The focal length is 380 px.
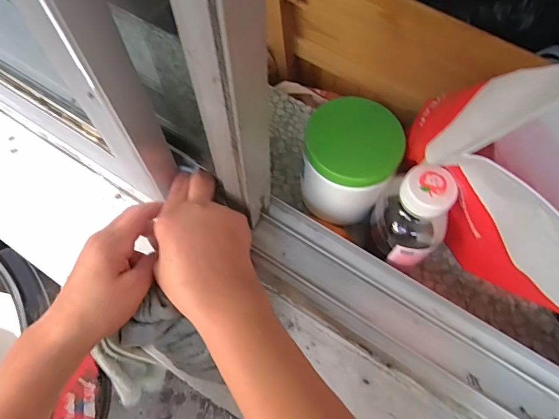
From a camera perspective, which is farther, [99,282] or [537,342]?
[537,342]

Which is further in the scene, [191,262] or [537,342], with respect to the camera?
[537,342]

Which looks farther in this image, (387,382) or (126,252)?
(387,382)

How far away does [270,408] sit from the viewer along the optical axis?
24.4 centimetres

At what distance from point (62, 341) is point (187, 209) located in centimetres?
12.3

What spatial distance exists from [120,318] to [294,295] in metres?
0.144

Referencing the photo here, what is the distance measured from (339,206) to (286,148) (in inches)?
4.88

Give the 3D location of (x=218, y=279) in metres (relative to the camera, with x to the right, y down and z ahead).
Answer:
(-0.044, 0.051, 0.278)

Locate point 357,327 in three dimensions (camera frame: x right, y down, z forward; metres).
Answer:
(0.071, 0.107, 0.344)

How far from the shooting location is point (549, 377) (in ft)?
1.007

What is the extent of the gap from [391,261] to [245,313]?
0.147 meters

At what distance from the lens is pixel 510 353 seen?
0.317 m

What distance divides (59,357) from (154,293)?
0.247ft

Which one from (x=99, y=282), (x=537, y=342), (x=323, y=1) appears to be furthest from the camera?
(x=323, y=1)

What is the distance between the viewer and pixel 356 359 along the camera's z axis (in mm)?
349

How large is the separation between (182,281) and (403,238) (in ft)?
0.605

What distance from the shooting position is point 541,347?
0.354m

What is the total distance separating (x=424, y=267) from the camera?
395 mm

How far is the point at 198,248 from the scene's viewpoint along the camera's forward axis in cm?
28.4

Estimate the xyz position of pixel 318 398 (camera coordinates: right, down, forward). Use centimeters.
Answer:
(2.5, 12.2, 24.5)

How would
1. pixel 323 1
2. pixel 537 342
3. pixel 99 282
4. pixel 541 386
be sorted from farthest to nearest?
1. pixel 323 1
2. pixel 537 342
3. pixel 541 386
4. pixel 99 282

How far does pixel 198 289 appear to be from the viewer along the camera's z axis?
27.7cm

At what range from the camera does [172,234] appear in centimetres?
28.7
